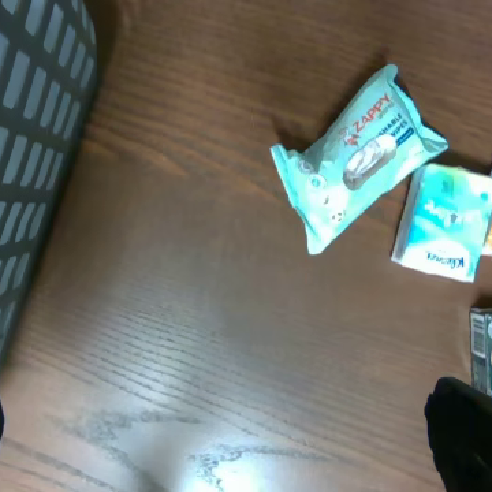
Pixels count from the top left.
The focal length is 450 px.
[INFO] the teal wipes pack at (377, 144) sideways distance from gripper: Right by 113 mm
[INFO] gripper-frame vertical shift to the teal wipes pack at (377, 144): Up by 3 mm
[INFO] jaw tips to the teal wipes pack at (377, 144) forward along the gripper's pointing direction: 226 mm
